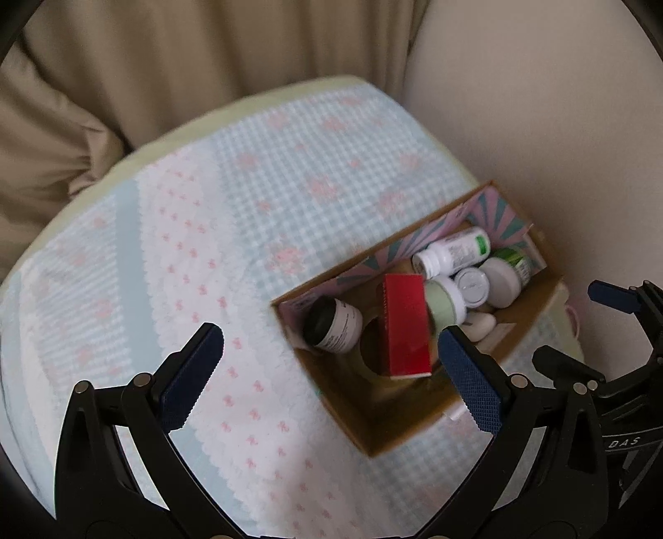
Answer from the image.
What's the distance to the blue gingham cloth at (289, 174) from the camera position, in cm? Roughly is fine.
44

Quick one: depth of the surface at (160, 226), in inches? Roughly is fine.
16

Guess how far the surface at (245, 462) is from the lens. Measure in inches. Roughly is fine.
10

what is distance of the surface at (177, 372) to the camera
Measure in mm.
68

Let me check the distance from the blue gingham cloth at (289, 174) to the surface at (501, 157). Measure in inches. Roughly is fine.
19

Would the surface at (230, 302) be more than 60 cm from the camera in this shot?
no

